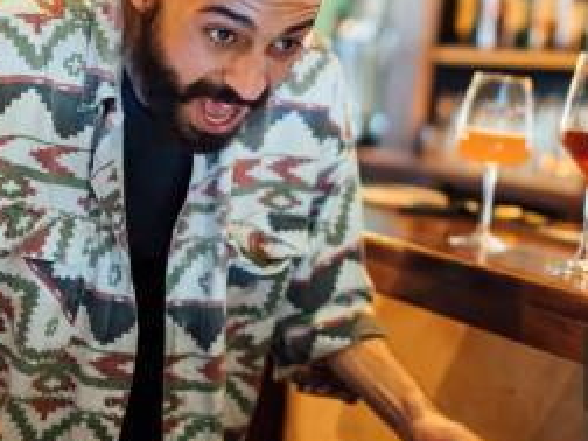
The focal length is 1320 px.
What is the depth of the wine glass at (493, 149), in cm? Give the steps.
Opposite edges: (499, 73), (483, 256)
Actual size ≈ 24.6 cm
Size in the image = √((499 - 483)² + (256 - 73)²) = 184 px
Distance from the camera = focal length × actual size / size in the image = 1320 × 24.6 / 184 = 176.5 cm
